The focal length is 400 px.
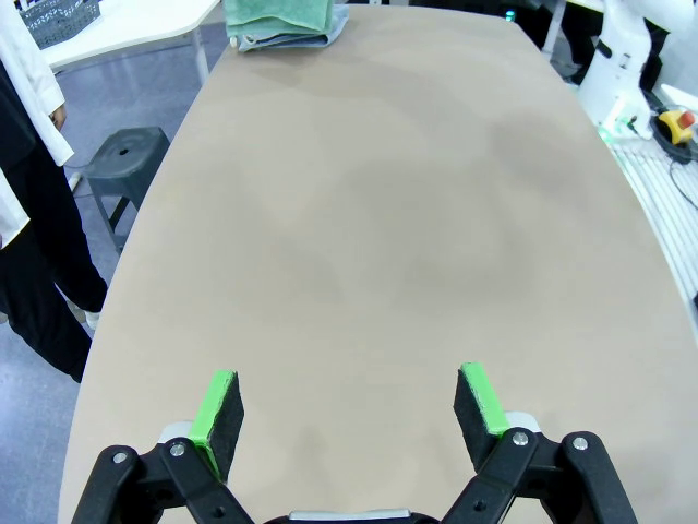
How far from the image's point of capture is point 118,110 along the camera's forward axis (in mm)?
2059

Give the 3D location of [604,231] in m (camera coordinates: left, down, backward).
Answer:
(-0.285, -0.041, -0.373)

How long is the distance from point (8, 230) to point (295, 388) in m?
0.676

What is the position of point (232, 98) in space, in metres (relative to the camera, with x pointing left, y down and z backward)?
(0.162, -0.240, -0.508)

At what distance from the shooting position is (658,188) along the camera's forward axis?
0.625 metres

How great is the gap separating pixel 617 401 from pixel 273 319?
0.995 ft

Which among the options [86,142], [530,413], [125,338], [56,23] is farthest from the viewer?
[86,142]

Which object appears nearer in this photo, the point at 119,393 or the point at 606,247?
the point at 119,393

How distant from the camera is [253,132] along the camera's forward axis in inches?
18.05

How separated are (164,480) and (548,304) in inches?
13.02

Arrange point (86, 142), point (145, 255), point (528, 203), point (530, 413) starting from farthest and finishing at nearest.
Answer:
point (86, 142), point (528, 203), point (145, 255), point (530, 413)

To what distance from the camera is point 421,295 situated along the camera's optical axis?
329 mm

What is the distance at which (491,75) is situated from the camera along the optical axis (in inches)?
21.83

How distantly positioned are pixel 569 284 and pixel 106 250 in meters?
1.678

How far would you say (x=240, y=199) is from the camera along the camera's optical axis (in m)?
0.392

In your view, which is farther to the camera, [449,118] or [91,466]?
[449,118]

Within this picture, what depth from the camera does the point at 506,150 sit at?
44.4 centimetres

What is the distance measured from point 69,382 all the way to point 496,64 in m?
1.581

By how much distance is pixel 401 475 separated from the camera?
0.247 metres

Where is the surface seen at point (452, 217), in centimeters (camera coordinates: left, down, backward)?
(-10.3, -5.1, -37.9)

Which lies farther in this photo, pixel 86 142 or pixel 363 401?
pixel 86 142

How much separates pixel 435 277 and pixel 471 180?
0.139 meters

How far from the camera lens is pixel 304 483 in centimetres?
24.4
